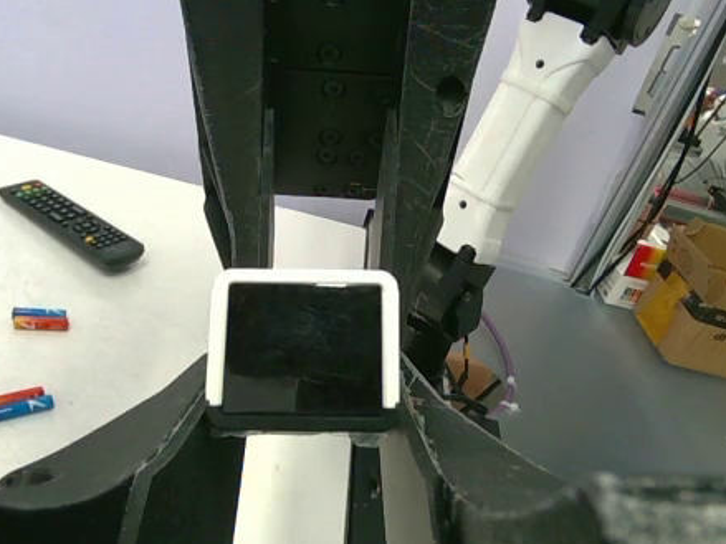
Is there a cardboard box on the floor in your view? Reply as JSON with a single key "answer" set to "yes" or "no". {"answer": "yes"}
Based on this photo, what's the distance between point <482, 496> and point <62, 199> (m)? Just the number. 0.704
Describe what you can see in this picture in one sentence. Black gripper fingers hold a small white-framed object with a dark face above a white table with a black remote control and some red and blue batteries, while a white and black robot arm and a cardboard box are visible to the right.
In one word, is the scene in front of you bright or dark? Bright
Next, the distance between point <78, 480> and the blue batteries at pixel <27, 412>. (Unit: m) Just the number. 0.453
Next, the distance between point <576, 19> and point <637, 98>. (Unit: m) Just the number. 0.342
